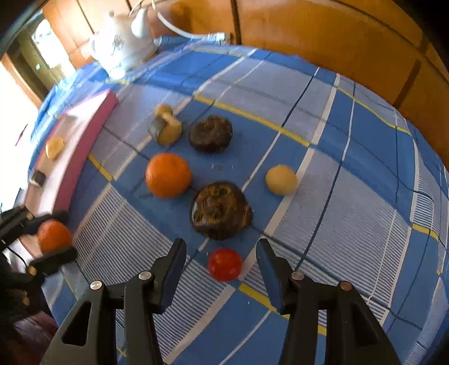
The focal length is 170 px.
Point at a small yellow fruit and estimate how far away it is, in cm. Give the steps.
Pixel: (281, 180)
Edges: (265, 180), (297, 180)
Size in the image = 297 - 265 = 32 px
Actual size ≈ 2.8 cm
Depth = focal length · actual size / size in the image = 170 · 2.8 / 32 = 14.9 cm
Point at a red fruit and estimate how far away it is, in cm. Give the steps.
Pixel: (225, 262)
Edges: (207, 264), (242, 264)
Size in the image = 242 - 207 = 35 px
Actual size ≈ 2.5 cm
Depth = focal length · actual size / size in the image = 170 · 2.5 / 35 = 12.1 cm
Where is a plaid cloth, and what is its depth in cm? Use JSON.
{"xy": [365, 218], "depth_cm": 12.7}
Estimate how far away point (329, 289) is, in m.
0.065
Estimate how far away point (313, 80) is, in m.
0.201
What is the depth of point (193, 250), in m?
0.140
